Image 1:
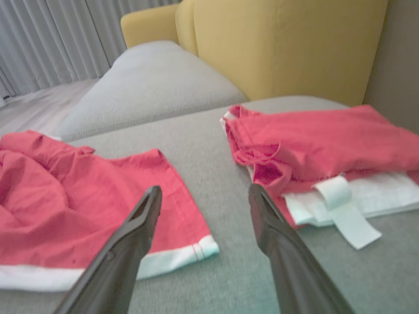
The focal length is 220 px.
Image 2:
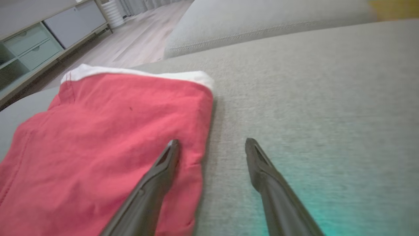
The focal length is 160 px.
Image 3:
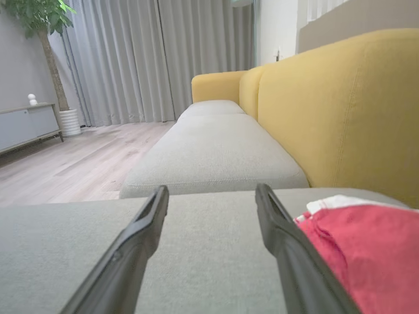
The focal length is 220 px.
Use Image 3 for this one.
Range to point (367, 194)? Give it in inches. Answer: 16.6 inches.
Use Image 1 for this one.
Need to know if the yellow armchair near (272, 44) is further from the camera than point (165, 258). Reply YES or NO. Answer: YES.
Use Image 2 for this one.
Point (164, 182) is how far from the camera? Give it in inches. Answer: 3.2 inches.
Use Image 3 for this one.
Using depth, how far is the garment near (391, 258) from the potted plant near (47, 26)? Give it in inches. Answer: 146.4 inches.
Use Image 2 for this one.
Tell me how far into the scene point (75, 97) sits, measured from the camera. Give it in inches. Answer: 5.6 inches.
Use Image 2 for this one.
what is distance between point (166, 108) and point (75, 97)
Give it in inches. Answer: 3.8 inches.
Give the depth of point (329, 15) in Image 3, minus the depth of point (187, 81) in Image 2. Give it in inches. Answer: 40.2 inches.
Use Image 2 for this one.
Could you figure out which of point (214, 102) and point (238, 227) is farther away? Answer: Point (214, 102).
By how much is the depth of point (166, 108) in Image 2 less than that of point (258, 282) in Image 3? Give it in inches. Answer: 4.3 inches.
